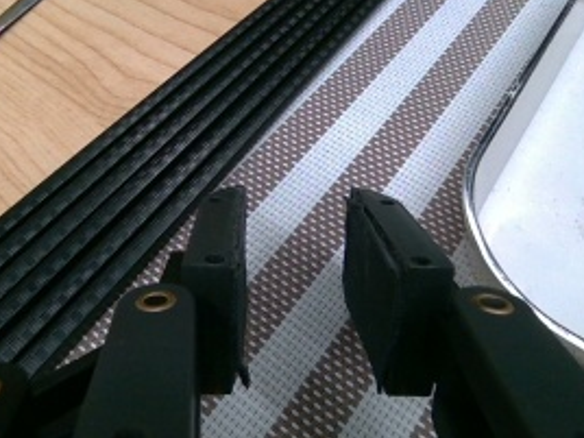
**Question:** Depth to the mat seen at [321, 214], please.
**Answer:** Maybe 12.1 cm.

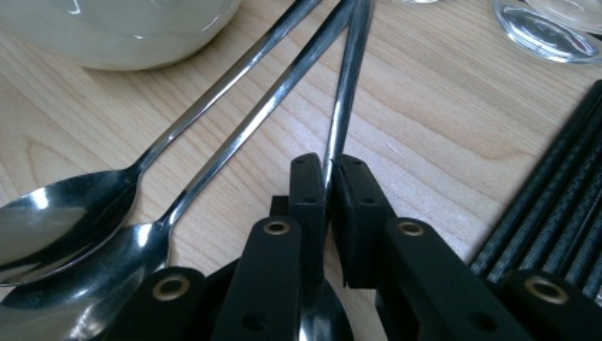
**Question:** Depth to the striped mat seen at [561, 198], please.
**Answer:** Maybe 10.7 cm.

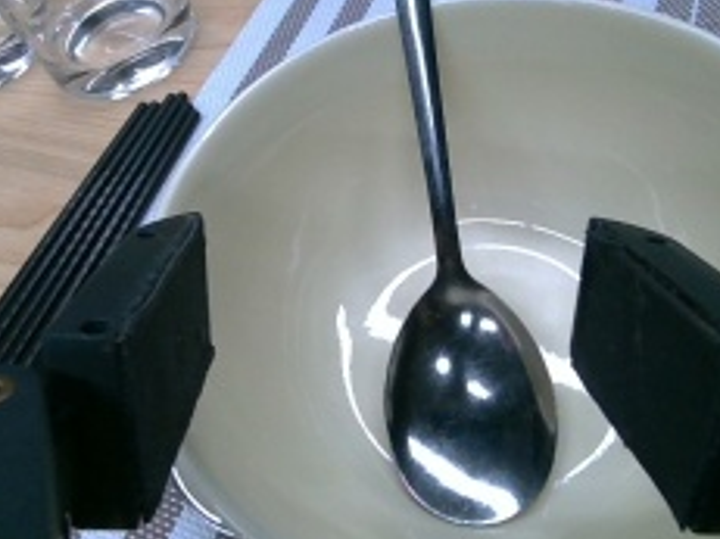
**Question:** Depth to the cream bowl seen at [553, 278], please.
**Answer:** Maybe 17.5 cm.

